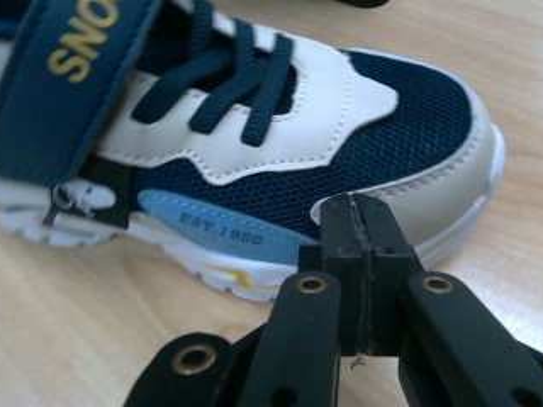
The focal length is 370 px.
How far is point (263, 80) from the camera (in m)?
0.12
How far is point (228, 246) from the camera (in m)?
0.12
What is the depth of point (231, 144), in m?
0.12
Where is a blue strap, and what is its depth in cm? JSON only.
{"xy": [82, 36], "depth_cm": 9.9}
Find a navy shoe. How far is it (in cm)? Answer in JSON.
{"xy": [168, 124], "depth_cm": 11.9}
